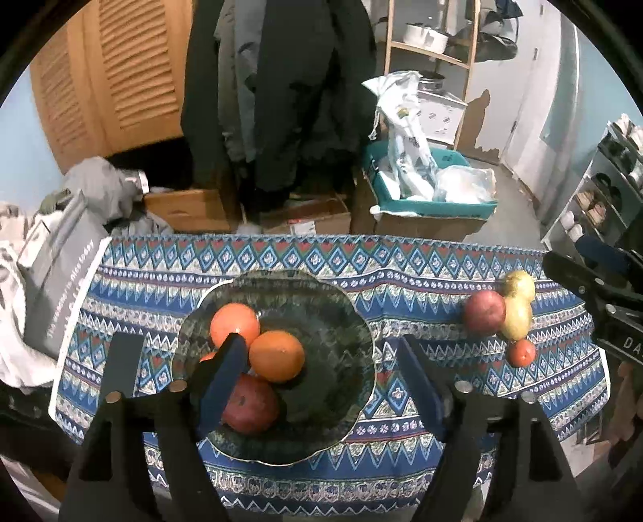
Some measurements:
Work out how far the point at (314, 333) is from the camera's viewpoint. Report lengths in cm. 32.0
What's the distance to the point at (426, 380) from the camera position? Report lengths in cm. 7.8
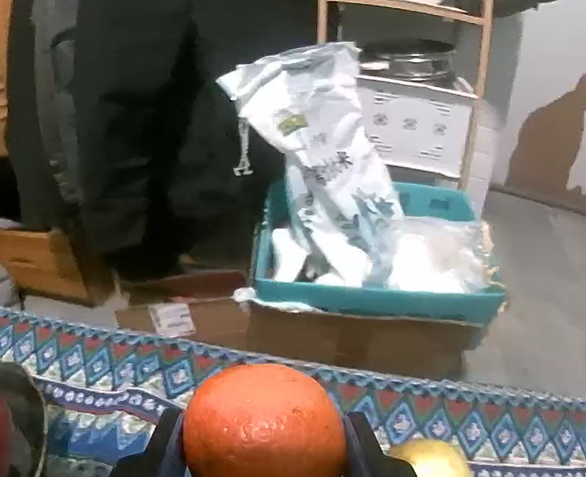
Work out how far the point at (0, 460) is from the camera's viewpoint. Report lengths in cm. 12.4
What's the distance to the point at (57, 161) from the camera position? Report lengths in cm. 62.0
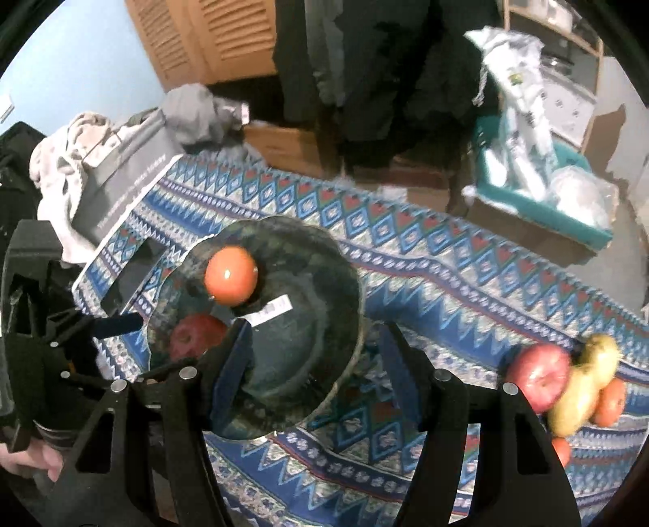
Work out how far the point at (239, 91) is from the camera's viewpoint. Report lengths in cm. 78.8
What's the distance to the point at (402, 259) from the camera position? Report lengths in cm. 26.1
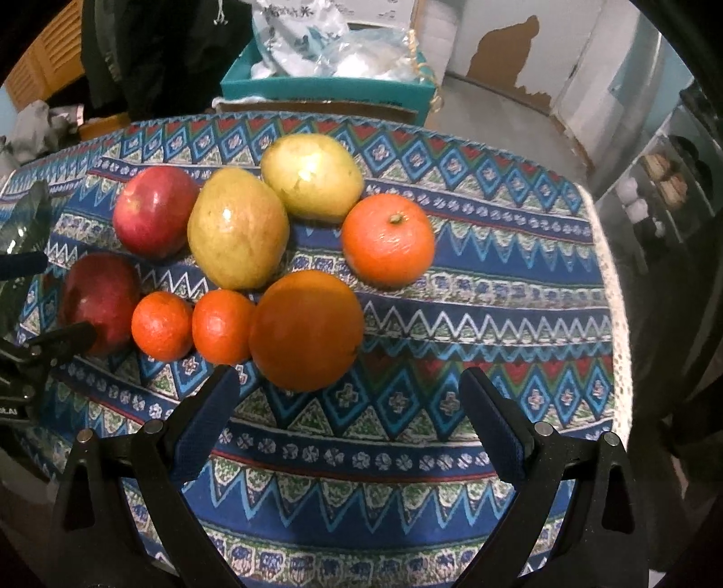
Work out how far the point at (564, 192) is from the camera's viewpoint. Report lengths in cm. 21.8
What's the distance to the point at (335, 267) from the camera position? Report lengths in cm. 20.4
